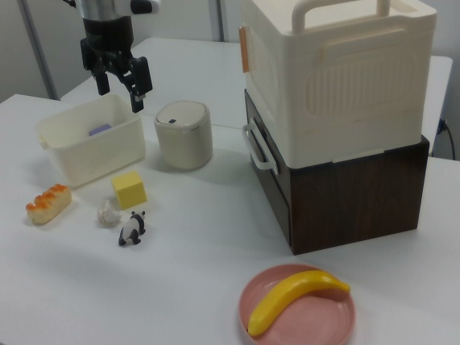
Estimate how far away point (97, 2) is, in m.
0.721
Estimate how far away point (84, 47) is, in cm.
84.8
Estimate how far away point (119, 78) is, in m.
0.812
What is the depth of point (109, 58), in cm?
81.4
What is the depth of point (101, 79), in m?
0.881
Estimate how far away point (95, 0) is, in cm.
72.0
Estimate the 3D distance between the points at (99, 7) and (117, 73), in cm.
11.9
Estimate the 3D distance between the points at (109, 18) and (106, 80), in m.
0.171
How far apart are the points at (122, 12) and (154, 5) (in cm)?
5.0
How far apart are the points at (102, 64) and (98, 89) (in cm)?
6.5
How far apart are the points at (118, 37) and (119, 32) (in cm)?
0.8
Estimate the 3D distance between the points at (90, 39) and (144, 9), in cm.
10.3
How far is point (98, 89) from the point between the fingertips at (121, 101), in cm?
4.9
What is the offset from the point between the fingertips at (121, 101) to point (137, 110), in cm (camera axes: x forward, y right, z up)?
-3.1, 3.3, -2.0
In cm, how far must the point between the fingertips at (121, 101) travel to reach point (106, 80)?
5.1
